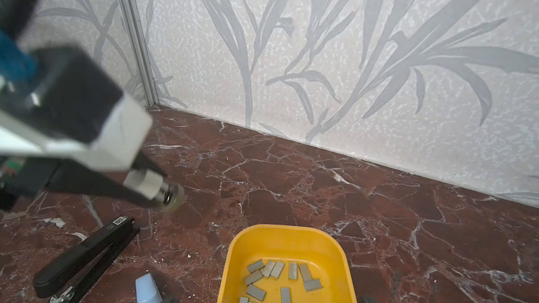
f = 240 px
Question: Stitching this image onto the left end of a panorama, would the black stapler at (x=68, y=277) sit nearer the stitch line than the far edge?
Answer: no

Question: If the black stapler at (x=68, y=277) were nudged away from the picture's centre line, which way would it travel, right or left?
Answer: left

